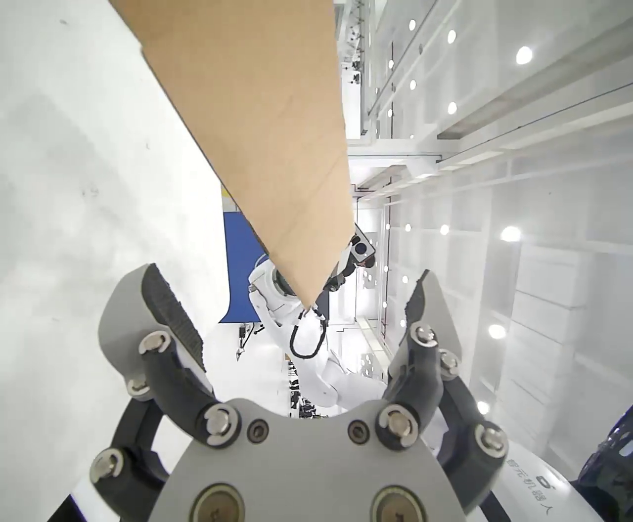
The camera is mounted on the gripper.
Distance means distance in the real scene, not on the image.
> How distant is the point at [464, 301] from the point at [188, 153]?
6.31 m
> Please report the distance between the lens and the point at [567, 247].
3.52 m
> depth check: the point at [172, 368] beyond the point at [188, 153]? Reply YES or NO.
NO
> Would you say the point at [370, 227] sits under 4 m away from the camera? Reply YES or NO.
NO
> Find the depth of the point at [464, 301].
5.36 m
> Which is the closer of the two, the point at [515, 258] or the point at [136, 212]?
the point at [136, 212]
